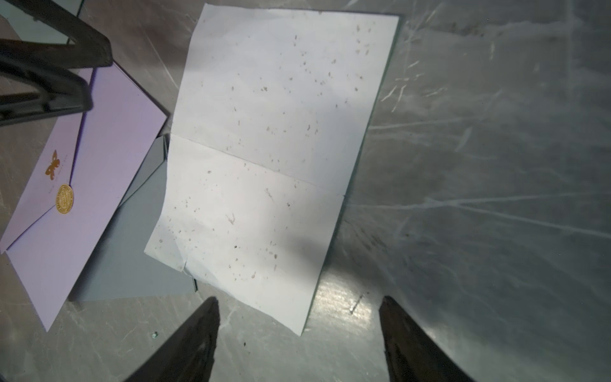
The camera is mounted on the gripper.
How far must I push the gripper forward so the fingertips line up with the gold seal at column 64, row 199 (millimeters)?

100 millimeters

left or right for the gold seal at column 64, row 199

Left

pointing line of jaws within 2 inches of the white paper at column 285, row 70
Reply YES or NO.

NO

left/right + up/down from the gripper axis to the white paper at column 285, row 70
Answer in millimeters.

10 millimeters to the left; 88 millimeters up

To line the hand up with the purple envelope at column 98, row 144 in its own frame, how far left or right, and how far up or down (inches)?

6.7 inches to the left; 1.5 inches up

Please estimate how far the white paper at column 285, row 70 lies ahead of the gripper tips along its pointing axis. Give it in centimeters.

8.1 centimeters

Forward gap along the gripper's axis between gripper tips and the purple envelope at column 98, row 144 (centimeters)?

11.2 centimeters

